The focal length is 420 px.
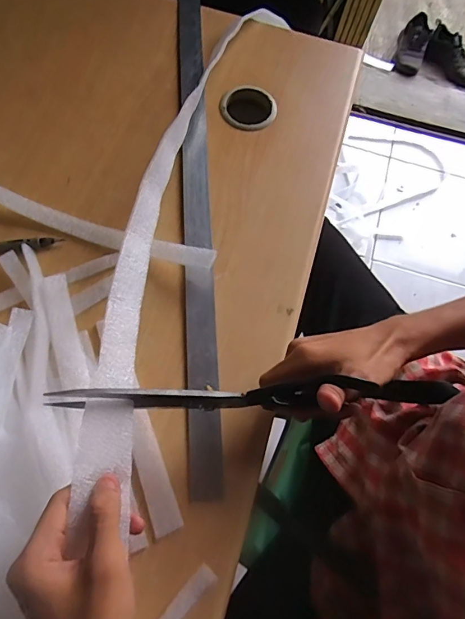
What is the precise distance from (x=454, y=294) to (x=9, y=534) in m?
1.31

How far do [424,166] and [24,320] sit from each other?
1.42 meters

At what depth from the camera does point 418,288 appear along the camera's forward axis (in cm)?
128.1

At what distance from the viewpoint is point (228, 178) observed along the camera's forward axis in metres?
0.47

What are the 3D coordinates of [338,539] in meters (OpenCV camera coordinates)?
(0.106, 0.230, 0.440)

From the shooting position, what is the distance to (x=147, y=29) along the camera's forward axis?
0.53 m

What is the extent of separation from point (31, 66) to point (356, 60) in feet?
1.34

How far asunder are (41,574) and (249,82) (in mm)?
531

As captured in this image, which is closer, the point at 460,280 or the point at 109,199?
the point at 109,199

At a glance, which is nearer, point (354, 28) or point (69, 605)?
point (69, 605)

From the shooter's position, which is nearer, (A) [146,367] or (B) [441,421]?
(B) [441,421]

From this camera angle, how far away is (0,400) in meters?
0.33

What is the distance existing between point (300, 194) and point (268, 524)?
424 millimetres

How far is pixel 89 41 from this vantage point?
51.3cm

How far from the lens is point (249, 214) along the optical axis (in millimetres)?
461

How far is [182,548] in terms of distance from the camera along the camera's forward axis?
35.7 centimetres

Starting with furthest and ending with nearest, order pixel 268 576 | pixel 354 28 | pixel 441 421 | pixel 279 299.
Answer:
pixel 354 28 > pixel 268 576 > pixel 279 299 > pixel 441 421

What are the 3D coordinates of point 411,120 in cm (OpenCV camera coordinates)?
(62.8, -67.1, 148.5)

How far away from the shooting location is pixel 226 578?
351mm

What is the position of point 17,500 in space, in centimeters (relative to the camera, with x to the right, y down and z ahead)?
(-15.5, 13.7, 30.8)

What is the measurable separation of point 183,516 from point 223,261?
0.782ft

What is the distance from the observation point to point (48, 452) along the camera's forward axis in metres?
0.33

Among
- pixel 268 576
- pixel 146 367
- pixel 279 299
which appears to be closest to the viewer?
pixel 146 367
